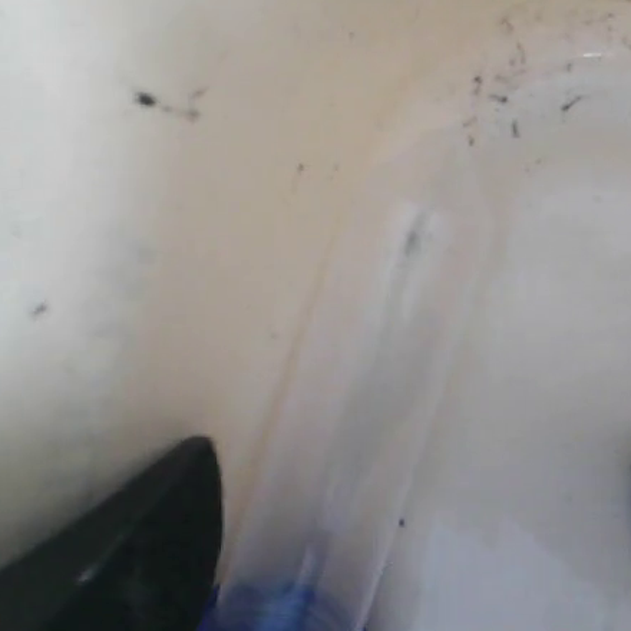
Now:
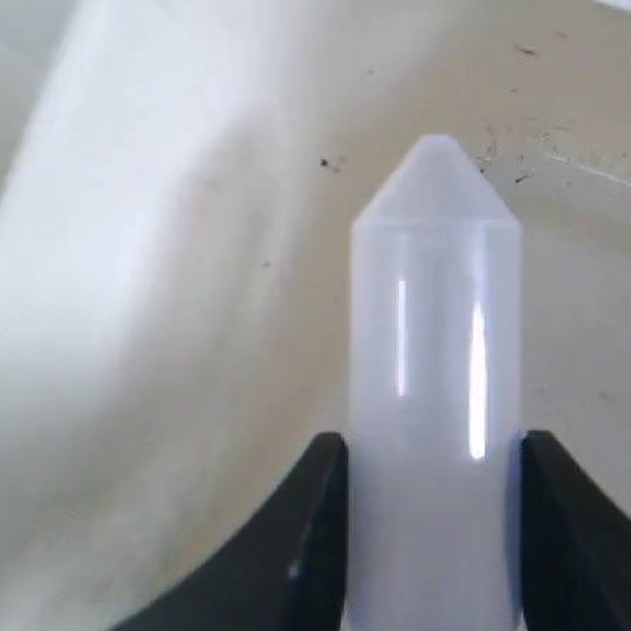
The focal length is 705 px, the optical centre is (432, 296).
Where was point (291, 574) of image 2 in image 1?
on the gripper
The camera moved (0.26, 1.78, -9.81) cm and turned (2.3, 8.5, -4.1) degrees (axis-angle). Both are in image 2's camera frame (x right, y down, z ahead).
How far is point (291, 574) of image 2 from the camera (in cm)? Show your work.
Same point in image 1: it moves with the camera, so can't triangulate
Depth by eye ≈ 7.4 cm
